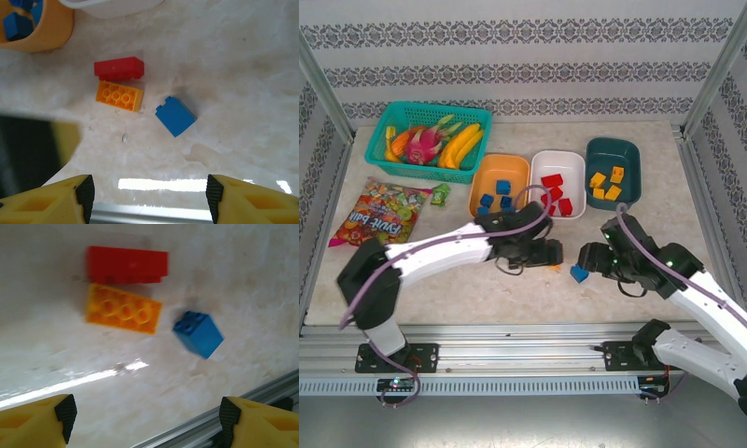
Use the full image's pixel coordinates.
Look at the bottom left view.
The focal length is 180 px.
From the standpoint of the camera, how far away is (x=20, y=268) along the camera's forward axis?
0.135m

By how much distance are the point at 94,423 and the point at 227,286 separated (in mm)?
219

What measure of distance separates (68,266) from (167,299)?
0.098 meters

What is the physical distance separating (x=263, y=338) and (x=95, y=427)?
26.7 centimetres

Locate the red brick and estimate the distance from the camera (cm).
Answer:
[126,265], 13.7 cm

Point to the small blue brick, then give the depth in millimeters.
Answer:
[198, 334], 182 millimeters

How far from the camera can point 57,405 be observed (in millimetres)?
77

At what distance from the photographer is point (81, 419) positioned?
7.24 inches

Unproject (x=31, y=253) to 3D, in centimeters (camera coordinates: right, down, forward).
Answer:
(-8.6, -6.2, 13.6)

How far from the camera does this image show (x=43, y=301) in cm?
14.6

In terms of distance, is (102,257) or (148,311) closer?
(102,257)

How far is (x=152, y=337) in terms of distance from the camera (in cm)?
19.7

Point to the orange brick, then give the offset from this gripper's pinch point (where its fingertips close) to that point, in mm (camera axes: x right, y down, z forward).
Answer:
(124,315), offset (-20, -53, 63)

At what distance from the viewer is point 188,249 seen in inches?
7.52

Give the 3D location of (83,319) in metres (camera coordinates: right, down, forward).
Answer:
(-0.056, -0.016, 0.163)

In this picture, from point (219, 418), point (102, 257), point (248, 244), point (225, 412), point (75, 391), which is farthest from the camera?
point (219, 418)

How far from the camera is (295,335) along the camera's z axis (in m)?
0.320

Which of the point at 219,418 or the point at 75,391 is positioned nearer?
the point at 75,391

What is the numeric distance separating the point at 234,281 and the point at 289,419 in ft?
0.648

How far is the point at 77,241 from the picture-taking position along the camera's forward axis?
14.7cm
